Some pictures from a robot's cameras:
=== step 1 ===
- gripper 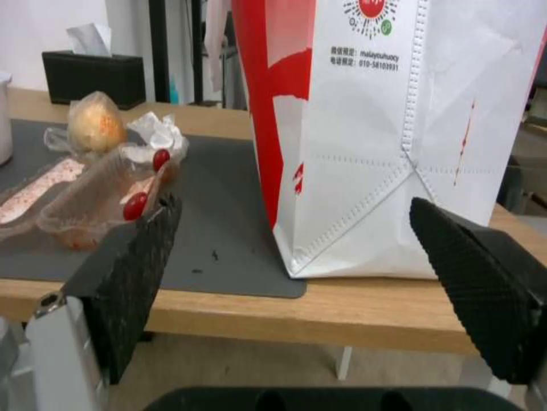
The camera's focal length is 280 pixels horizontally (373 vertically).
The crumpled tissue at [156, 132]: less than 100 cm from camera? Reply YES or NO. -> YES
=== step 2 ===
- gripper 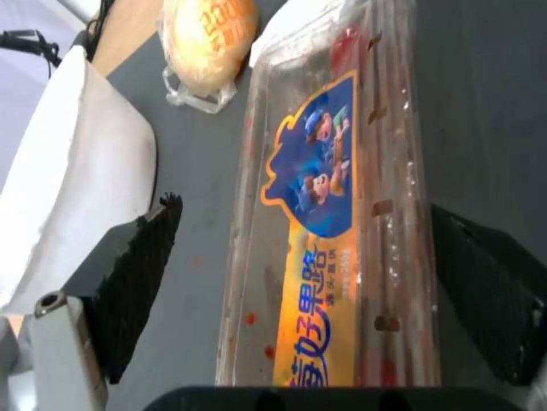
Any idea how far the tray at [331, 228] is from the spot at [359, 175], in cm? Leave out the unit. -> 2.2
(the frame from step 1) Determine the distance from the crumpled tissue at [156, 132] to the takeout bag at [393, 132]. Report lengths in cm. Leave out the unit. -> 41.5
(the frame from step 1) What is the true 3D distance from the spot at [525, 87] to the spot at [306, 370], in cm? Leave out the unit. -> 105.2
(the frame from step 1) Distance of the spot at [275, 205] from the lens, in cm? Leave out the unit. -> 29.4
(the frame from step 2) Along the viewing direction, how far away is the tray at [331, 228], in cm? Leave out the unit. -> 12.5
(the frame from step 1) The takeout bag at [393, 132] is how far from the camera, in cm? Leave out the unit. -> 24.7
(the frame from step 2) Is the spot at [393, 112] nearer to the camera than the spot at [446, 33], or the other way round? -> spot at [393, 112]
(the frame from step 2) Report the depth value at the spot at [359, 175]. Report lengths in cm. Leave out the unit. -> 12.3
